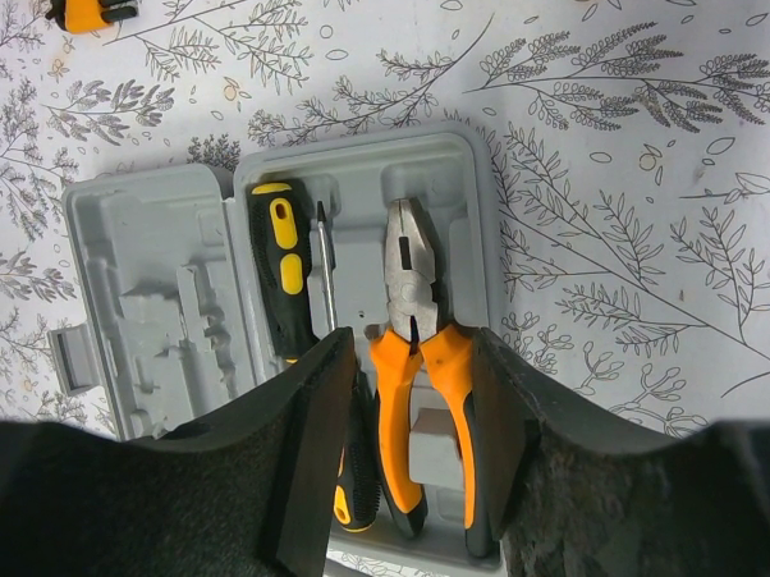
> To put the grey tool case at (174, 343) dead centre, is aiming the camera a bit more to the right the correct fix?
Options: yes | no
no
> For the quickest grab of the grey tool case at (174, 343), should the gripper parked at the right or left edge of the picture be used?
Options: left | right
left
